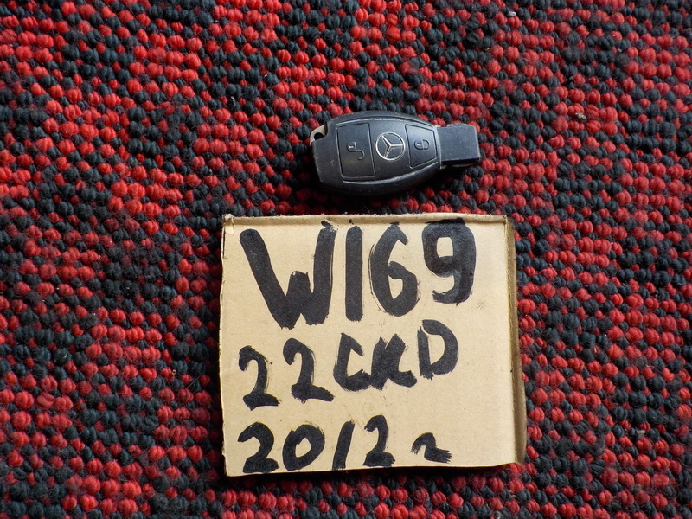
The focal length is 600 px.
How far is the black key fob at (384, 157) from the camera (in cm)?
27.3
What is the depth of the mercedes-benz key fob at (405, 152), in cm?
27.3
